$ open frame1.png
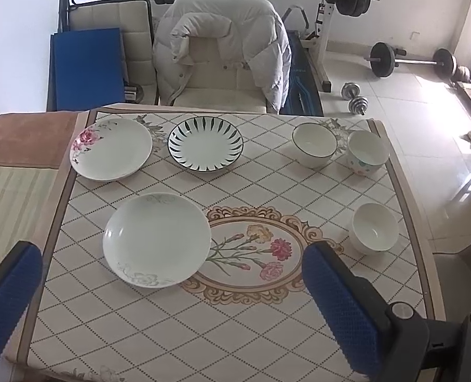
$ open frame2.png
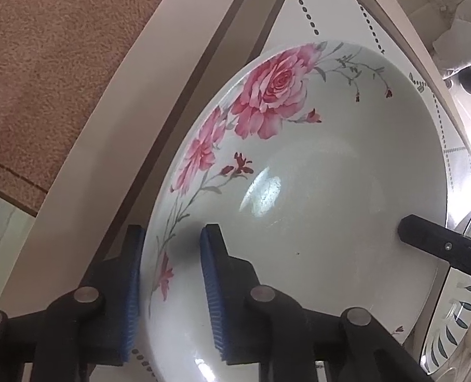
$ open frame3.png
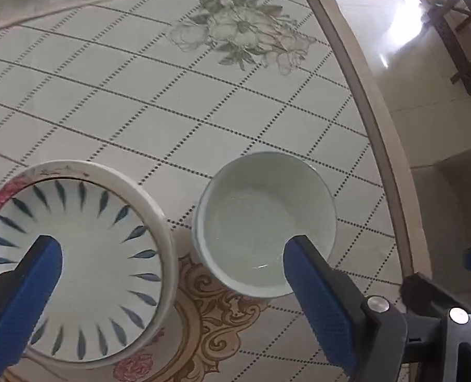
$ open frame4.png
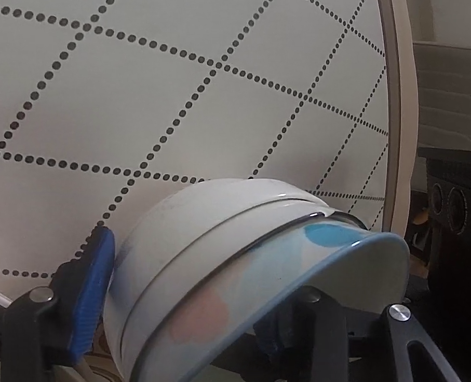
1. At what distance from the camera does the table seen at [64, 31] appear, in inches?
3.8 inches
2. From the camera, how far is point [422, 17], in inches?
58.0 inches
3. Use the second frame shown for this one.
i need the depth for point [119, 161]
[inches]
4.9 inches
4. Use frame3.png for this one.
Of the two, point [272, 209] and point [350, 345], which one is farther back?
Point [272, 209]
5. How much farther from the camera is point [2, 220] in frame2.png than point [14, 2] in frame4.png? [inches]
1.0 inches
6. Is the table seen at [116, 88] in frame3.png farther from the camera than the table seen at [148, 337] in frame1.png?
No
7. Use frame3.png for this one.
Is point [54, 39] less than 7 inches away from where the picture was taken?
No
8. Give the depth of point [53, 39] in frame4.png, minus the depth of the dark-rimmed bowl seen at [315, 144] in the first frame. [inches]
-27.4 inches
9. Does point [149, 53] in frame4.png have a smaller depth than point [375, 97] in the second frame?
Yes
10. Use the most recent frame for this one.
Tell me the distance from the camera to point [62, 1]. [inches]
3.6 inches
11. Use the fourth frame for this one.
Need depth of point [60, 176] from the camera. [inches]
4.6 inches
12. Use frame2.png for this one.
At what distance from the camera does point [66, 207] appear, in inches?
4.6 inches
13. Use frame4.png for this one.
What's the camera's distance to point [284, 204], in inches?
4.2 inches
